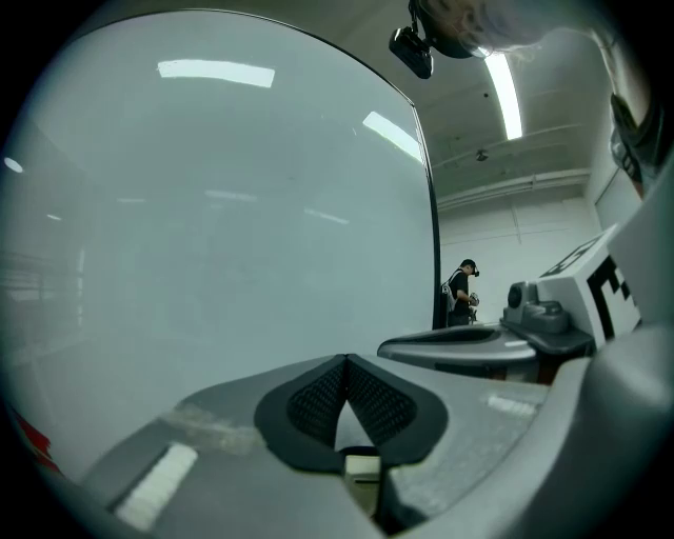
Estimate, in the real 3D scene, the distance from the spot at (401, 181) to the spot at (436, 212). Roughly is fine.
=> 11 centimetres
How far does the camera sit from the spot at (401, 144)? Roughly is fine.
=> 24 centimetres
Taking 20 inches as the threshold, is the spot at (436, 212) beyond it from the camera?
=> nope
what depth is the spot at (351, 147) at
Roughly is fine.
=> 18 centimetres
